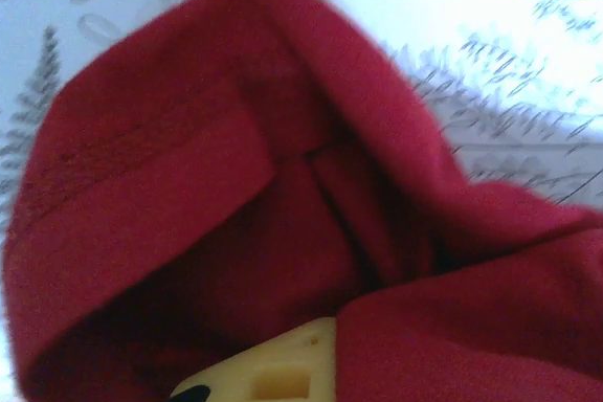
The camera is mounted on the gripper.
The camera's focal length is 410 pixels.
From the viewpoint of this photo, the cloth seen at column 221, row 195 is nine centimetres away.
Measured in the wrist cam image, the cloth's vertical distance from the end effector's aim line is three centimetres up.
The lateral correction needed for the cloth is to the left.
